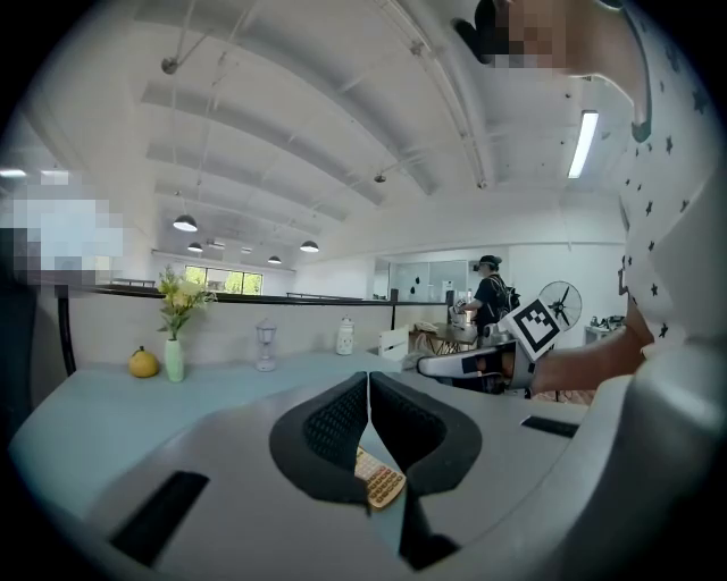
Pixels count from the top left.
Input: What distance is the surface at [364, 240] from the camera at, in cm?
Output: approx. 484.2 cm
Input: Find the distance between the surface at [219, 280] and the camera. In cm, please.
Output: approx. 455.1 cm
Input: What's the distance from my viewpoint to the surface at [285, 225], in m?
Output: approx. 4.889 m
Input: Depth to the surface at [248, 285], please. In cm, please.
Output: approx. 497.7 cm
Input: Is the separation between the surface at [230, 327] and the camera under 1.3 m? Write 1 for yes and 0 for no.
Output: 1
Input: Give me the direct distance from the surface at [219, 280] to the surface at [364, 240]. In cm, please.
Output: approx. 478.8 cm
